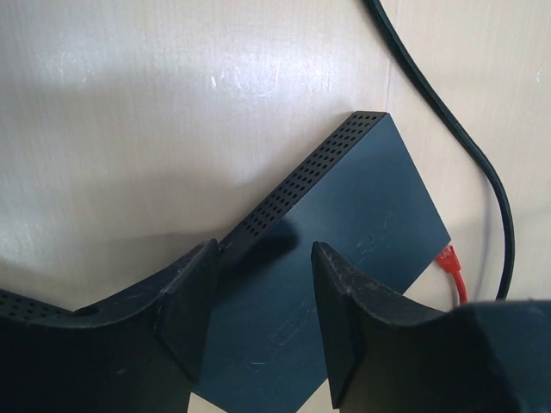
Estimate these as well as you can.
The distance from the camera to the spot at <314, 135> comes out to 173 millimeters.
Seen from the camera, the spot at <241, 163> lies at a depth of 160 millimeters.
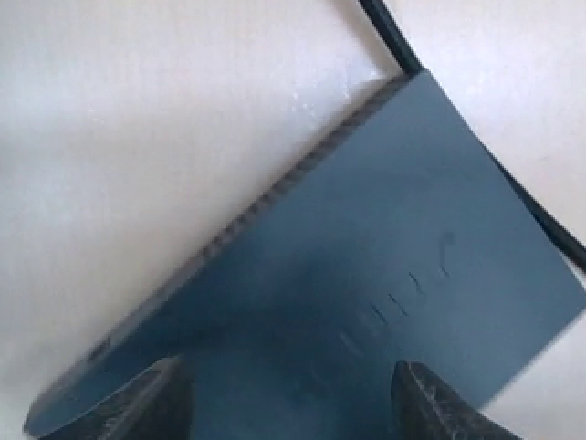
The distance from the camera to the spot at <367, 358> comes out to 212 millimeters.
Seen from the camera, the spot at <585, 183> lies at a depth of 263 millimeters.
